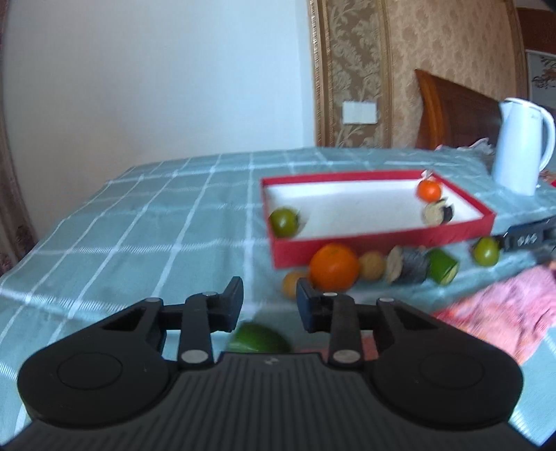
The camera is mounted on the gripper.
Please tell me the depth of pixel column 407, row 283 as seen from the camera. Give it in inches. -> 8.3
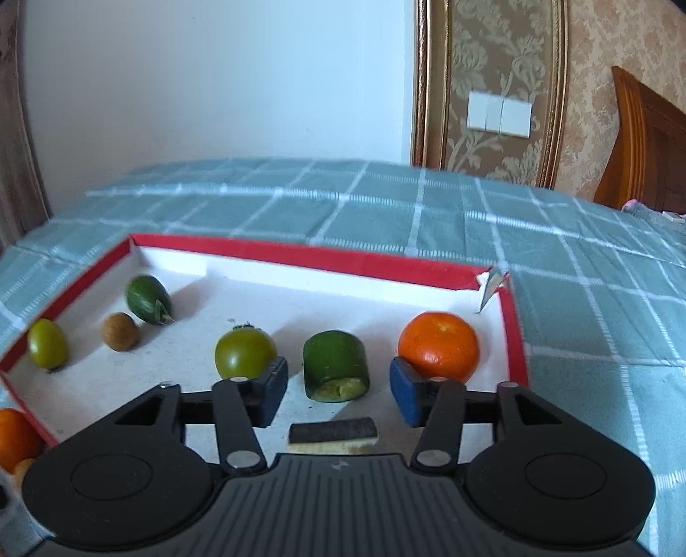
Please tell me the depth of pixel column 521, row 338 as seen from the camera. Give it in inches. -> 6.0
